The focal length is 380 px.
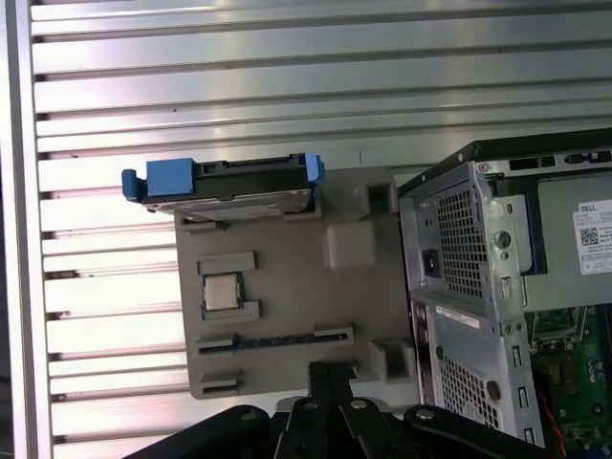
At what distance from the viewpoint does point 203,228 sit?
33.3 cm

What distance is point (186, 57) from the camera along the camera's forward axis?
1.261 ft

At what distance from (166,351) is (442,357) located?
255mm

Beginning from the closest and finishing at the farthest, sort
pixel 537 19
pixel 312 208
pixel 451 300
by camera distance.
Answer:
pixel 451 300
pixel 312 208
pixel 537 19

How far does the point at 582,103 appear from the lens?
39.2cm

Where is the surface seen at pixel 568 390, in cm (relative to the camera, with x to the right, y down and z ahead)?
(25.4, 15.1, 36.0)

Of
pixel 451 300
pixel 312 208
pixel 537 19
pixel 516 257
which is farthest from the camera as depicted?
pixel 537 19

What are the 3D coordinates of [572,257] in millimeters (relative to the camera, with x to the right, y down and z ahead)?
(160, 14, 223)

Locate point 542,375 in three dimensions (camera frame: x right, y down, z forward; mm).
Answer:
(229, 135, 359)

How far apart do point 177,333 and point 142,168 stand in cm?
16.8

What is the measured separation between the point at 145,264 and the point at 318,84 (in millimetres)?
251

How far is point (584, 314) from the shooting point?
1.158 ft

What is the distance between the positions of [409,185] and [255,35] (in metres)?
0.222

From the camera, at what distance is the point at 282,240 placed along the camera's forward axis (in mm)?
370

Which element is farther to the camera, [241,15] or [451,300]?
[241,15]

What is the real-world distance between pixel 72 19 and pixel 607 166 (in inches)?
18.93

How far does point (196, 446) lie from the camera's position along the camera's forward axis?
0.308ft

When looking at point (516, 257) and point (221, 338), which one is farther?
point (221, 338)

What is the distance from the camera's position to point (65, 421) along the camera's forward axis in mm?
366

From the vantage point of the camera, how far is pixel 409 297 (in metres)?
0.373

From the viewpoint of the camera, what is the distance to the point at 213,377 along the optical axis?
1.154 feet

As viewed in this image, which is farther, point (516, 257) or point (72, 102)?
point (72, 102)

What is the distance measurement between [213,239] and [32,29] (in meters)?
0.285
